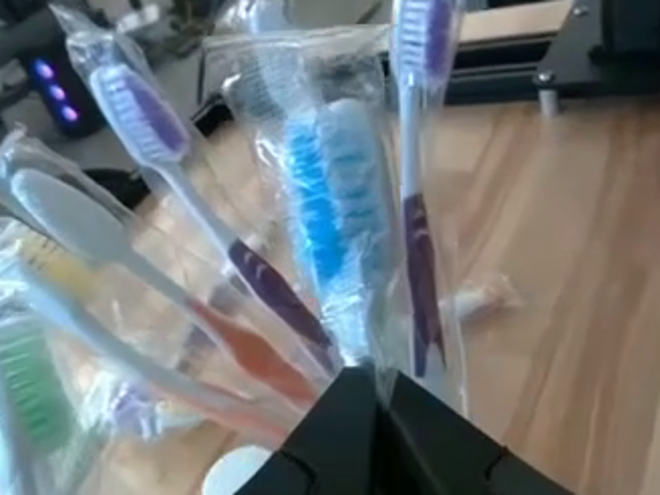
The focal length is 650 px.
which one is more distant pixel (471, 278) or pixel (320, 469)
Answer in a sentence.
It would be pixel (471, 278).
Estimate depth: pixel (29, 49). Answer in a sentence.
That's 3.212 meters.
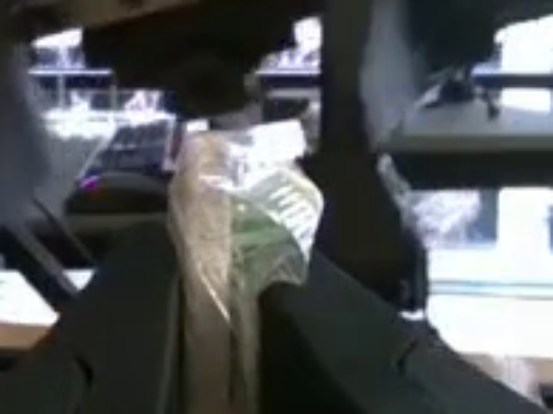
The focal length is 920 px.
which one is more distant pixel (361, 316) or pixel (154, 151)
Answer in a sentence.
It would be pixel (154, 151).
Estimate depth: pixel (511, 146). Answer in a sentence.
That's 1.062 meters.
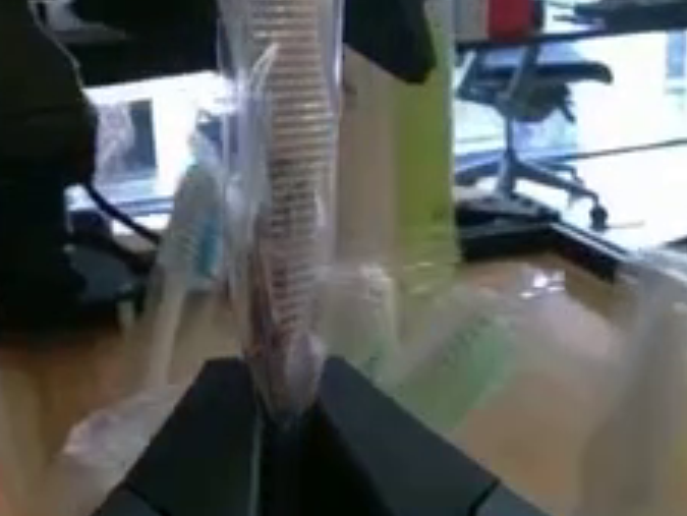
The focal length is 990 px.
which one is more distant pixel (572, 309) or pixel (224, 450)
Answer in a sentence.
It would be pixel (572, 309).
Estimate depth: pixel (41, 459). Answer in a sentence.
That's 0.464 meters.
